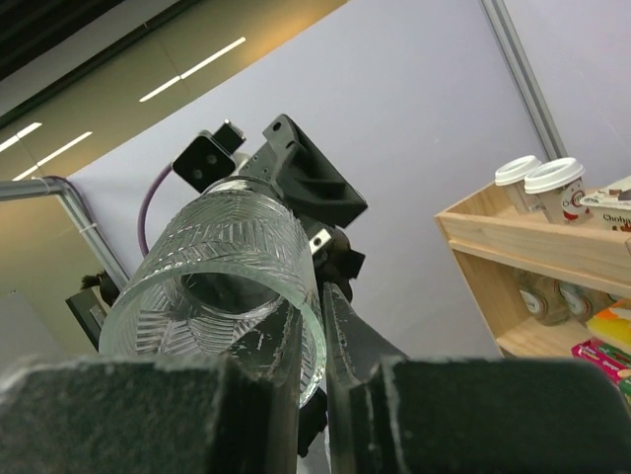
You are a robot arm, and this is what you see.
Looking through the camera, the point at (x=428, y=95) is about 852 mm away.
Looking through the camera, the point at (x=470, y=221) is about 580 mm away.
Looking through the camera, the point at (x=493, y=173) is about 877 mm away.
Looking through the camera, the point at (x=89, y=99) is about 2311 mm away.
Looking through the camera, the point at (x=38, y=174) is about 2401 mm away.
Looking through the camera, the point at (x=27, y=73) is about 2198 mm away.
